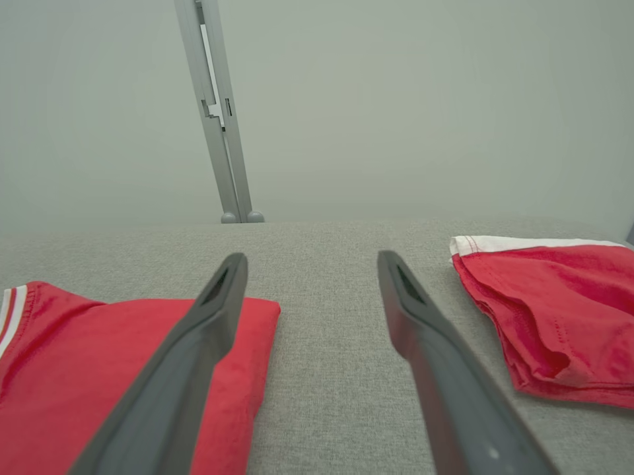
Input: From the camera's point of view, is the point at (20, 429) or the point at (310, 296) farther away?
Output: point at (310, 296)
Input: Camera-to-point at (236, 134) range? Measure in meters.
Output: 0.706
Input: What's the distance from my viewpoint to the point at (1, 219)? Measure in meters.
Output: 0.812
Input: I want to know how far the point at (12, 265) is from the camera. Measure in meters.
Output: 0.400
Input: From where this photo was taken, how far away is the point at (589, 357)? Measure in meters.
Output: 0.196
